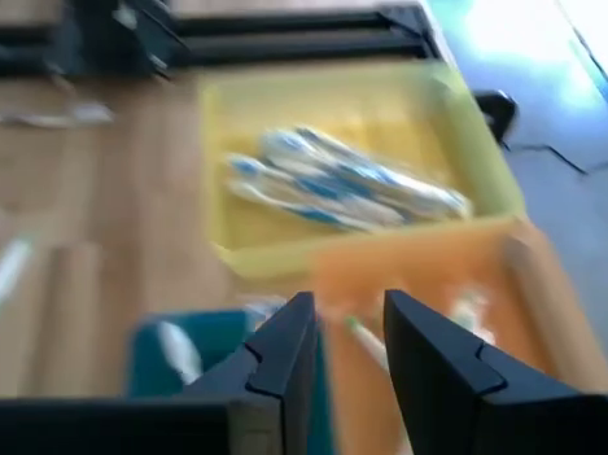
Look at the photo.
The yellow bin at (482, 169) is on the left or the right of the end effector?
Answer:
Right.
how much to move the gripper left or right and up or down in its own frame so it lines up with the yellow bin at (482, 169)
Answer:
145mm to the right, then 26mm down.
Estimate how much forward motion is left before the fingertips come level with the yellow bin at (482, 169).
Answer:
292mm.
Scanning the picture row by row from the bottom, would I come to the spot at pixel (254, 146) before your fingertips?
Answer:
No.
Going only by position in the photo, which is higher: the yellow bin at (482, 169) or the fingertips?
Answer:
The yellow bin at (482, 169).
